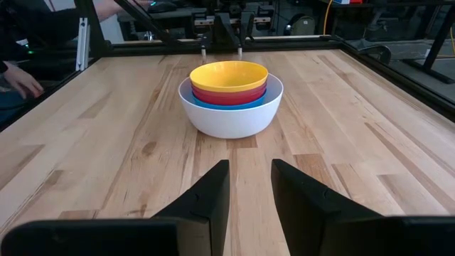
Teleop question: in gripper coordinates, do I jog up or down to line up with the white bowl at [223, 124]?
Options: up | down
down
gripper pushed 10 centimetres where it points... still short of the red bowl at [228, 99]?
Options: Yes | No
Yes
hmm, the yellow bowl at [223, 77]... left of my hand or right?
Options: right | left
left
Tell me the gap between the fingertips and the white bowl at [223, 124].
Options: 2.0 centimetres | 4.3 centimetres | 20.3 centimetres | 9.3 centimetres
20.3 centimetres
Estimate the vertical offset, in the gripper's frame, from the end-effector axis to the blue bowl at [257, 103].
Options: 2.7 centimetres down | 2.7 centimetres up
2.7 centimetres down
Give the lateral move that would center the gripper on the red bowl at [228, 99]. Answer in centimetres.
1.4 centimetres left
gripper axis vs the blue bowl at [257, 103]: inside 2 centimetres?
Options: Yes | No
No
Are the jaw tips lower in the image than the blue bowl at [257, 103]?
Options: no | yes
yes
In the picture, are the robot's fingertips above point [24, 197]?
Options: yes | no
yes
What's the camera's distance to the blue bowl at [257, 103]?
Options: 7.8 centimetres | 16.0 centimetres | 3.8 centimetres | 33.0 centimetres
33.0 centimetres
